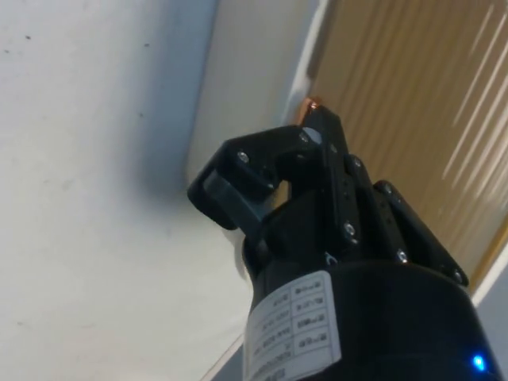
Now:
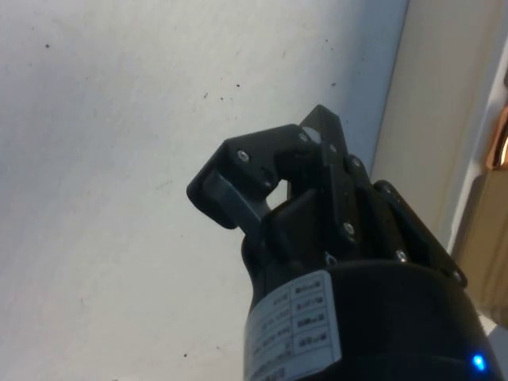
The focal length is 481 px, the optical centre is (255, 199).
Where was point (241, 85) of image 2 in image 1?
[35, 37]
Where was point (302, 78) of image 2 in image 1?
[110, 36]
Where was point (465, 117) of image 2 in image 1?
[272, 101]
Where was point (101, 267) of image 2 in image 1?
out of view
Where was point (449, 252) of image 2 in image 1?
hidden
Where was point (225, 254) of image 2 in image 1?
[23, 226]
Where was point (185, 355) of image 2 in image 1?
out of view
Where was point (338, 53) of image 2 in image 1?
[152, 12]
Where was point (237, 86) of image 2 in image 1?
[30, 38]
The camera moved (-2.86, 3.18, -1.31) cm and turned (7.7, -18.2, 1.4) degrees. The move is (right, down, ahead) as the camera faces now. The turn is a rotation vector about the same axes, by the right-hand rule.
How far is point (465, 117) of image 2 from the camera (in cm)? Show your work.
Match in image 1: (272, 101)
Lens distortion: small
Corrected for the turn = (272, 101) rotated by (-7.7, 18.2, -1.4) degrees = (429, 161)
Shift in y = 161 - 117 = 44 px
Pixels from centre = 161 - 199 = -38 px
Depth = (focal length · move down - pixels from centre · move ahead) / shift = (481 · 3.18 - (-38) · (-1.31)) / 44 = (1529.58 - 49.78) / 44 = 1479.8 / 44 = 33.6 cm
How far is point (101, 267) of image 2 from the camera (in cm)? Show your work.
Match in image 1: out of view, so can't triangulate
Depth by eye ≈ 42.4 cm
